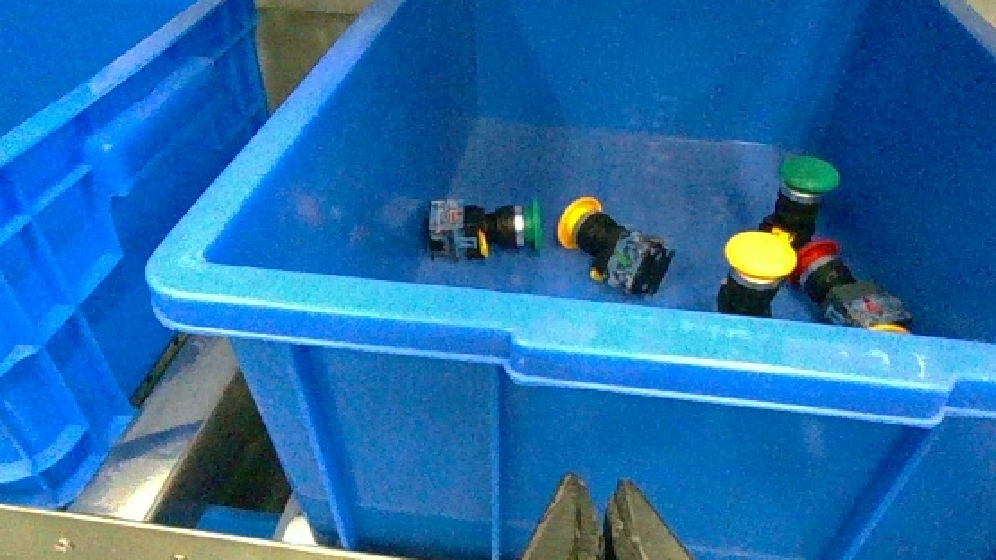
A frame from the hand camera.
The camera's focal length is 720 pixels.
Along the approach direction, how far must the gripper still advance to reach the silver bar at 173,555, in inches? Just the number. 5.6
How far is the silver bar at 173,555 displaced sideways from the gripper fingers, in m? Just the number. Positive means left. 0.164
